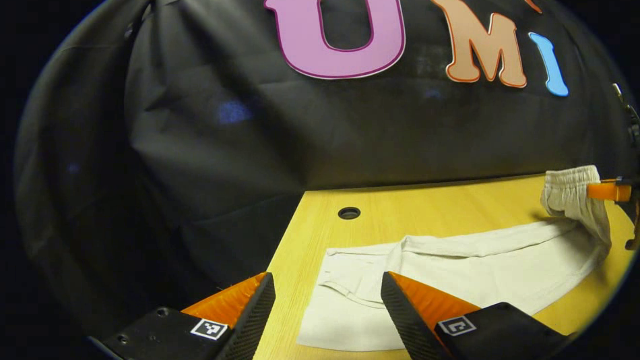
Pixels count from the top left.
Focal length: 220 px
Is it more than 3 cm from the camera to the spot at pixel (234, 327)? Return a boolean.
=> true
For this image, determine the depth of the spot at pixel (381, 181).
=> 58.7 cm
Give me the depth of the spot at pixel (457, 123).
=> 45.4 cm
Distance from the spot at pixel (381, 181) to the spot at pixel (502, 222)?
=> 35.2 cm
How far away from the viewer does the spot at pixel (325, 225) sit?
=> 46.8 cm
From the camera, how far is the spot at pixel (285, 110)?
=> 48.1 cm
